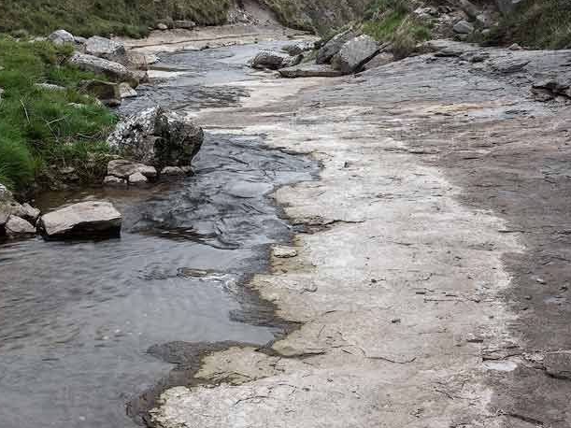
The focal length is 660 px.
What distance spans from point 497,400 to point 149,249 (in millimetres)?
4086

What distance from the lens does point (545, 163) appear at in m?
9.06

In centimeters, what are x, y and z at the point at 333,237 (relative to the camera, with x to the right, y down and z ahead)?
(47, 24, 676)

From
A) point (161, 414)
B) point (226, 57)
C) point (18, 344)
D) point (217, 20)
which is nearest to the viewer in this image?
point (161, 414)

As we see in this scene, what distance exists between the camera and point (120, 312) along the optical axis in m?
5.34

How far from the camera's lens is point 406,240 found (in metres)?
6.49

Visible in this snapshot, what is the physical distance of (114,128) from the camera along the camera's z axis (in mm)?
10854

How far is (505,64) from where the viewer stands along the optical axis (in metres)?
15.7

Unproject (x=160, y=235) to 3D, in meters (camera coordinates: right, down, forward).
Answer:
(-1.41, 0.23, 7.40)

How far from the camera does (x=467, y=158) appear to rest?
9710 mm

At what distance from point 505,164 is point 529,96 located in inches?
182

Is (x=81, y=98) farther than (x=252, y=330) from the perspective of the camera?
Yes

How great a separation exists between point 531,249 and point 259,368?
3.12 m

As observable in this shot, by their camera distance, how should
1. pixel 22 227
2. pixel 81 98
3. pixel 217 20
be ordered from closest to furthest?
pixel 22 227 → pixel 81 98 → pixel 217 20

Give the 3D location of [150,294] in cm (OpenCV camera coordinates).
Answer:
(-116, 70, 571)

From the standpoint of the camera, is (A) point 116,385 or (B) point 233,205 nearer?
(A) point 116,385

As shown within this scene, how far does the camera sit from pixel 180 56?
1317 inches

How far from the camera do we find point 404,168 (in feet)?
30.4

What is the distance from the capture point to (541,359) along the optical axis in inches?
169

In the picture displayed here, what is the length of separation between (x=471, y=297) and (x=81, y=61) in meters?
14.8

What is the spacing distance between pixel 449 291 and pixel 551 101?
832 centimetres

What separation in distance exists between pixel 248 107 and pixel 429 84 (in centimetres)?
448

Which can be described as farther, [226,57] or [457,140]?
[226,57]
